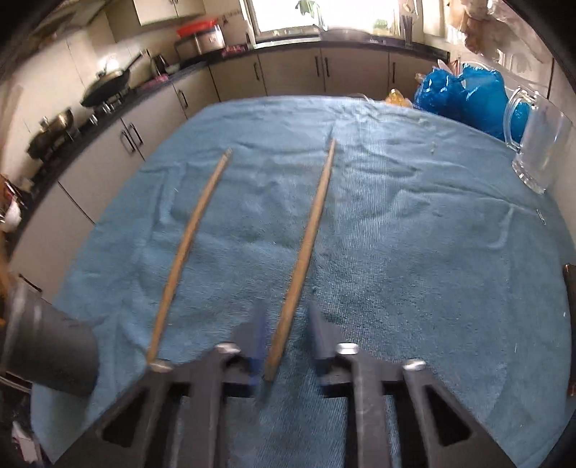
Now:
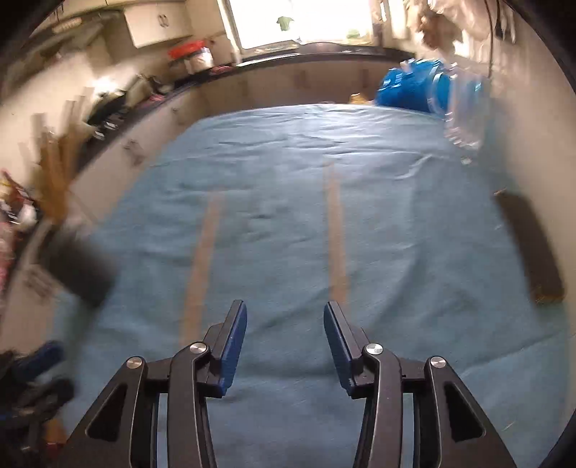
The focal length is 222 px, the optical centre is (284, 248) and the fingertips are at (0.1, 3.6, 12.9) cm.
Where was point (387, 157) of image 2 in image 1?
[477, 206]
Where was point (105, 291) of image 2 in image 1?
[92, 382]
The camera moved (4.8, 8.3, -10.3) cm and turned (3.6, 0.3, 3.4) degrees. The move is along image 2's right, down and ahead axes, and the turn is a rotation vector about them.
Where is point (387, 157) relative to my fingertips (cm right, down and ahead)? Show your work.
In image 1: (477, 206)
Lens distortion: too large to triangulate
Depth ≈ 26.5 cm
Right of the camera ≈ 14.4 cm
Down from the camera ≈ -12.7 cm
From the fingertips = (right, down, depth) − fingertips = (14.4, -12.7, 26.5) − (0.1, 3.6, 12.9) = (14.3, -16.3, 13.6) cm
If I closed now, would that point be between the fingertips? no
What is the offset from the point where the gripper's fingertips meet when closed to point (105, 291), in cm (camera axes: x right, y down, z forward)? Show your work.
In image 1: (92, 382)
Lens distortion: too large to triangulate
Depth ≈ 19.9 cm
Right of the camera ≈ -21.5 cm
Down from the camera ≈ 5.1 cm
From the fingertips = (right, down, depth) − fingertips = (-21.5, 5.1, 19.9) − (0.1, 3.6, 12.9) = (-21.6, 1.5, 7.0) cm
If I closed now, would that point be between the fingertips? no
